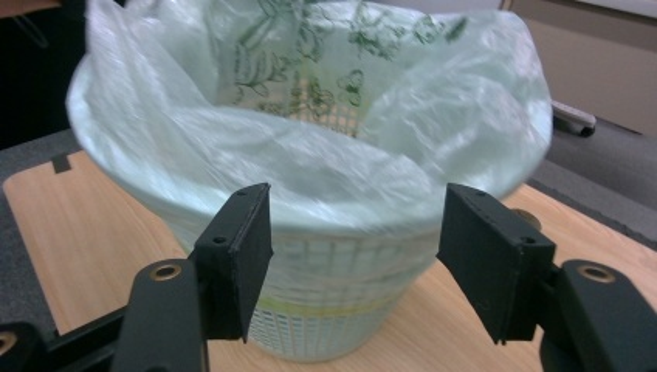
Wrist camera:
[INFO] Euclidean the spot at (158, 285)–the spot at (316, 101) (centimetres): 28.4
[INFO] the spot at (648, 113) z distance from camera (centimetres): 116.0
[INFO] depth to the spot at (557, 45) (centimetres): 126.5
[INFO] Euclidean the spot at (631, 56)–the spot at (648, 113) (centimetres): 20.9
